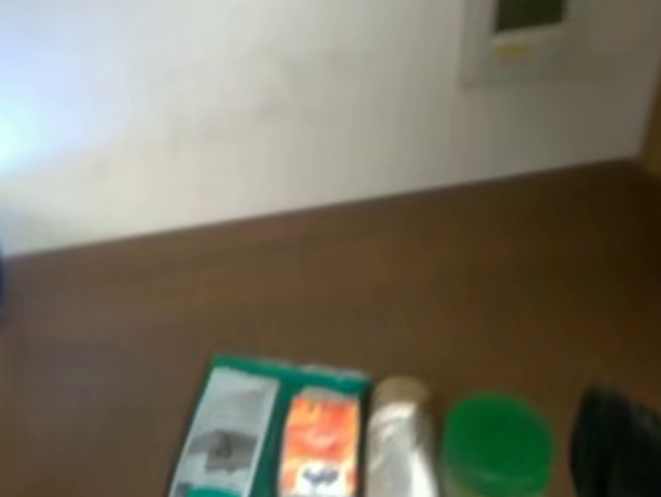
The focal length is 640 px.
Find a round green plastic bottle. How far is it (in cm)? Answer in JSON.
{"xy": [497, 442], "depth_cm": 39.8}
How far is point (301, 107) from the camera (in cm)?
70.6
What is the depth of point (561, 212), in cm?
71.7
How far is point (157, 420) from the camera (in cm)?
54.1
